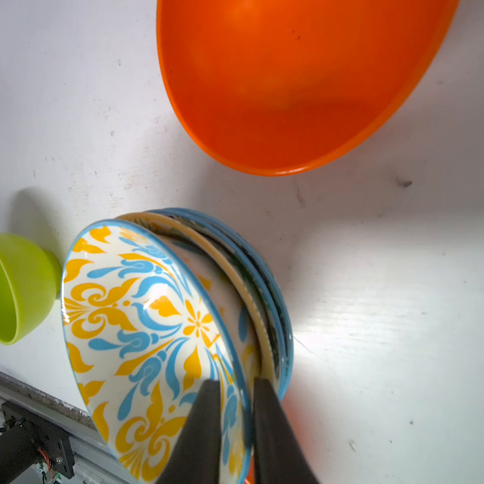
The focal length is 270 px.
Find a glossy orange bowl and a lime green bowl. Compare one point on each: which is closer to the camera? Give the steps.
Glossy orange bowl: at (288, 76), depth ≈ 14.1 cm
Lime green bowl: at (11, 271), depth ≈ 24.9 cm
Compare the depths: 14.1 < 24.9
Answer: glossy orange bowl
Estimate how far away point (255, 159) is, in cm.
11.7
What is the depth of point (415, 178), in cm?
13.4
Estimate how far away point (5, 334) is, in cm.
28.8
